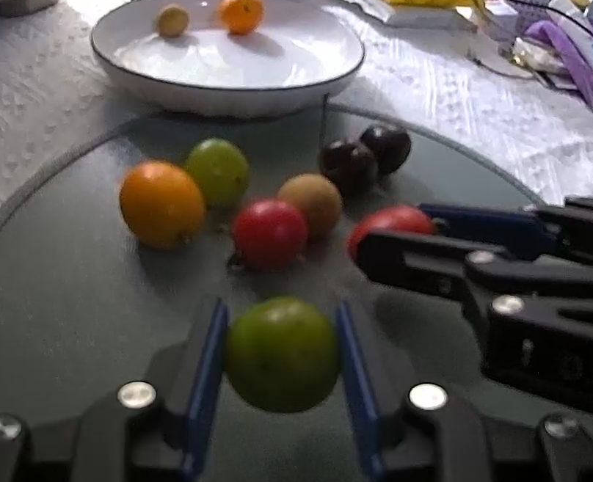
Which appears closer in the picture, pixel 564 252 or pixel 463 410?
pixel 463 410

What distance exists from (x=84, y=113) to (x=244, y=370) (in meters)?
0.19

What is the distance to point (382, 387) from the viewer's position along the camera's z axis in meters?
0.09

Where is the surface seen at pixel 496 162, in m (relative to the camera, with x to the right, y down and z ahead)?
(0.131, -0.049, 0.269)

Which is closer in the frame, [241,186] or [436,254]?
[436,254]

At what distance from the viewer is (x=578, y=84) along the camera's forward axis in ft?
1.20

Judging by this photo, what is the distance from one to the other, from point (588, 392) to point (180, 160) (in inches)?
7.78

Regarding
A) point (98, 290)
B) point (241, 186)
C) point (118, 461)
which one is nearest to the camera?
point (118, 461)

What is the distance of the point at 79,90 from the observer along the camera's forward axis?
24.5cm

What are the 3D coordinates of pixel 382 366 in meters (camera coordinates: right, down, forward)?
(0.018, 0.027, 0.092)

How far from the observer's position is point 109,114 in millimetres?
234

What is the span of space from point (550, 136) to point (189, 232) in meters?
0.29

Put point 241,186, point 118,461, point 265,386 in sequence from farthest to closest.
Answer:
point 241,186
point 265,386
point 118,461

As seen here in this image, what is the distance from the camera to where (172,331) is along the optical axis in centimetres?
15.6

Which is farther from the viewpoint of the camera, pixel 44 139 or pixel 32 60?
pixel 32 60

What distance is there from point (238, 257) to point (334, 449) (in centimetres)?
8.3

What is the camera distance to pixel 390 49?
354 millimetres

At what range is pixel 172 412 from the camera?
0.08 metres

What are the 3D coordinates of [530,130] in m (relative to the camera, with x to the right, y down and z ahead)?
(0.182, -0.081, 0.308)

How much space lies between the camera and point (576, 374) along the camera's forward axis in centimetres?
7.5

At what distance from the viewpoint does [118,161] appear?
0.21 meters

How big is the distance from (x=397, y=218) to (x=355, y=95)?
0.16 m

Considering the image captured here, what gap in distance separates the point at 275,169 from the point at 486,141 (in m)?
0.16
